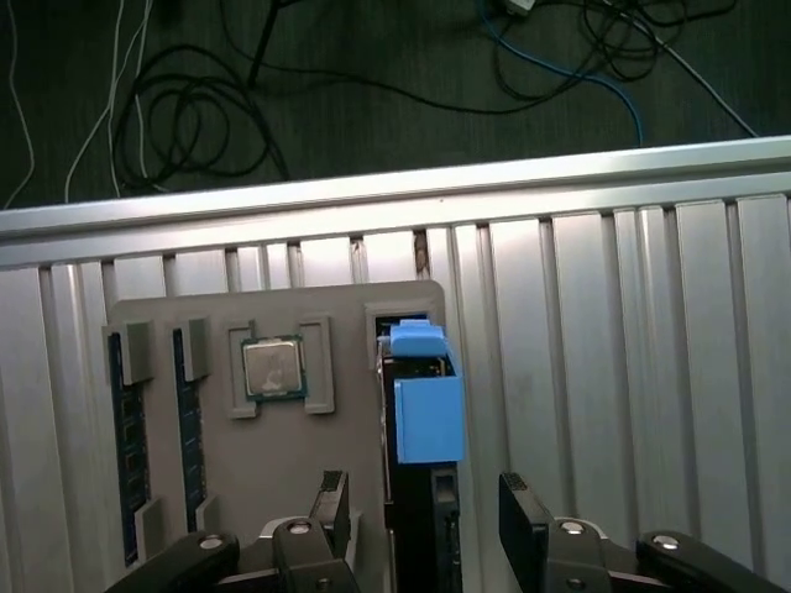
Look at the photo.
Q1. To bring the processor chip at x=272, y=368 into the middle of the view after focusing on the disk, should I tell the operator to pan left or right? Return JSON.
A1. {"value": "left"}

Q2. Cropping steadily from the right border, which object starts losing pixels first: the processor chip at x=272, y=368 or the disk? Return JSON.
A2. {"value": "the disk"}

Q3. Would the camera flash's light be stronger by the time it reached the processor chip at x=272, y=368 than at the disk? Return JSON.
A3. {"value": "no"}

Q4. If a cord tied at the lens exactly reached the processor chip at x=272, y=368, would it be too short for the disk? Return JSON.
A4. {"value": "no"}

